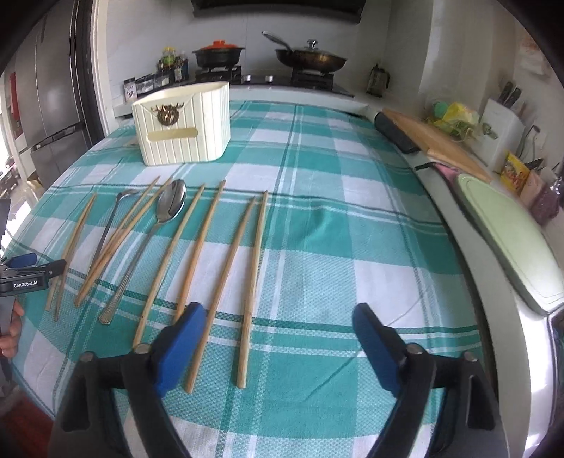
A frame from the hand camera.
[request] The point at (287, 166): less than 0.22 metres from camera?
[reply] No.
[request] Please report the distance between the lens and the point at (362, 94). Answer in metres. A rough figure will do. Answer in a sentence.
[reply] In this image, the depth of the point at (362, 94) is roughly 0.79 metres.
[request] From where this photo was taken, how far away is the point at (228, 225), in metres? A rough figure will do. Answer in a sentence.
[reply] The z-distance from the camera to the point at (228, 225) is 0.24 metres.
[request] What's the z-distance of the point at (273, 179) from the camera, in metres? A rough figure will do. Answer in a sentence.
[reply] The point at (273, 179) appears at a camera distance of 0.31 metres.
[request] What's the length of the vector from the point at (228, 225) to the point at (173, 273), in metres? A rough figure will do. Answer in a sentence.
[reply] In the real scene, the point at (228, 225) and the point at (173, 273) are separated by 0.08 metres, point to point.
